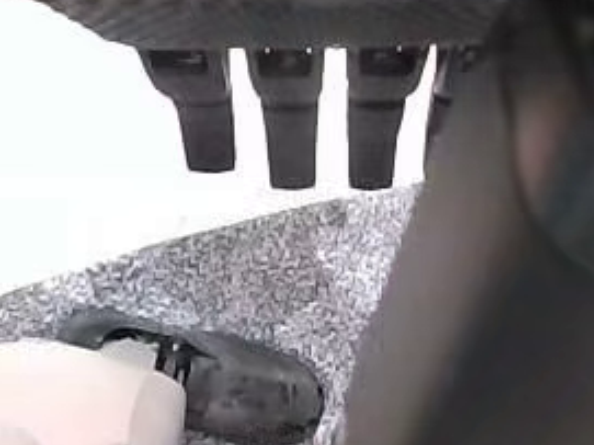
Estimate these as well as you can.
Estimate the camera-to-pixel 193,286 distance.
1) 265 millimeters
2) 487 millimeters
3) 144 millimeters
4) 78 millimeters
2)
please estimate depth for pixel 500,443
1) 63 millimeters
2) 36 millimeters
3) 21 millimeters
1)
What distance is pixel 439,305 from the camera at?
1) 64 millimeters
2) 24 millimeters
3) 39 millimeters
1)
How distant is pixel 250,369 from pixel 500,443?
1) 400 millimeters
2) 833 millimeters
1)
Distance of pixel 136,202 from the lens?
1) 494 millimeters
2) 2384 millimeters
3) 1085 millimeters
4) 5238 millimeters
1)
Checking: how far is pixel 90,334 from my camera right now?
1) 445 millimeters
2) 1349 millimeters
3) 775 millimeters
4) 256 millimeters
1)
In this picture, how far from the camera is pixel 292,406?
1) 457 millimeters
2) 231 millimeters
1)
